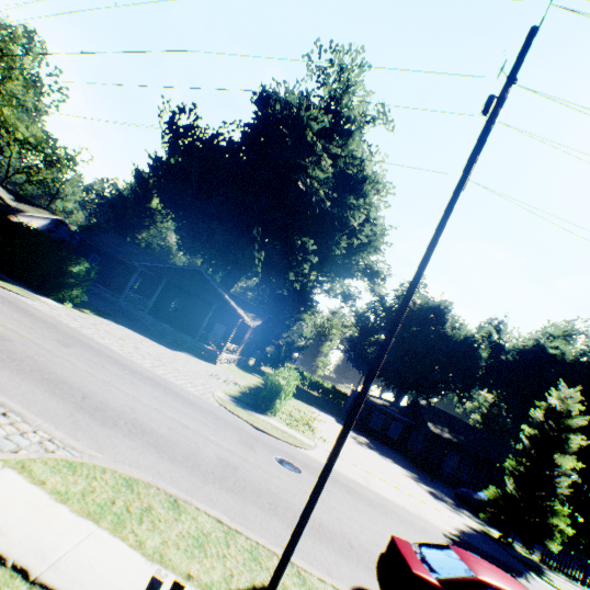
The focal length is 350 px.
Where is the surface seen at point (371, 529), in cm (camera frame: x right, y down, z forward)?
(235, 719, 1057)

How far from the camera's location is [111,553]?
4764 mm

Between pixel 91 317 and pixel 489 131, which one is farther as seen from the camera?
pixel 91 317

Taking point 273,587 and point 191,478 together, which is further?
point 191,478

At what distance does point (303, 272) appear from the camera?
3857 centimetres

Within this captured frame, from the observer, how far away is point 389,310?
189 feet

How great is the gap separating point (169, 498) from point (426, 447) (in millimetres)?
28626

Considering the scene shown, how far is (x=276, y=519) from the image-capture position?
8.26 meters

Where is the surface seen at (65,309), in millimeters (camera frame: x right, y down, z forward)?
(-12964, 852, 20283)

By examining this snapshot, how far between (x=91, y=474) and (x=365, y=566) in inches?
254

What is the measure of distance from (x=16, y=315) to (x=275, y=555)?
13.7 meters

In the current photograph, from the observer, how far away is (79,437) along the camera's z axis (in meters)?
7.50

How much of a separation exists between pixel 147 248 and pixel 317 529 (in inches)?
1997

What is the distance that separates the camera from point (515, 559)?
50.8 feet

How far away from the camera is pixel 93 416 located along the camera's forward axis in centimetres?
880

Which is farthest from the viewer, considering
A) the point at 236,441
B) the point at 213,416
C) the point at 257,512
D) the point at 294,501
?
the point at 213,416

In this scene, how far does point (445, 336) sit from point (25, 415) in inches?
2039

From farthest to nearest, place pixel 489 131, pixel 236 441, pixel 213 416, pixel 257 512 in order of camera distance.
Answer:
pixel 213 416
pixel 236 441
pixel 257 512
pixel 489 131

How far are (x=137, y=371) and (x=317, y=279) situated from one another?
34558 mm

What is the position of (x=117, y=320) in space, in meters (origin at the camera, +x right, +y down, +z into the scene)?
(-13.13, 1.93, 26.52)

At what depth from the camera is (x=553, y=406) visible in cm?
1835

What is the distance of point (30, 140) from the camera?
193 ft
